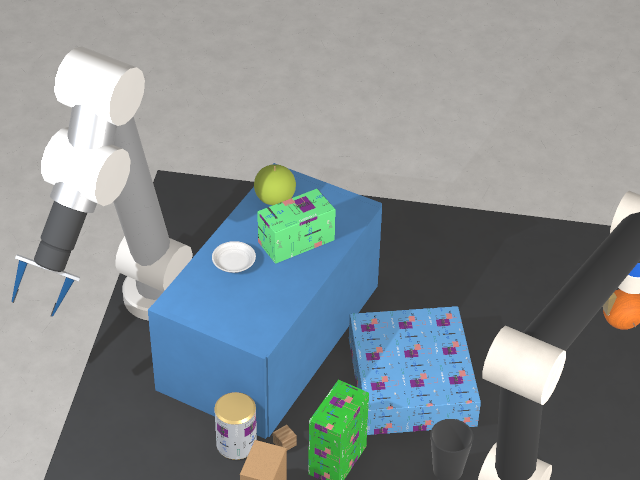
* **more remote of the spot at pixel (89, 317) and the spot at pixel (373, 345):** The spot at pixel (89, 317)
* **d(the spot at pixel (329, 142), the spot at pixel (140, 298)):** 1.9 m
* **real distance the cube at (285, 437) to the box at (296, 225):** 0.4 m
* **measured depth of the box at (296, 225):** 2.8 m
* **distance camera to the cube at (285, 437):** 2.8 m
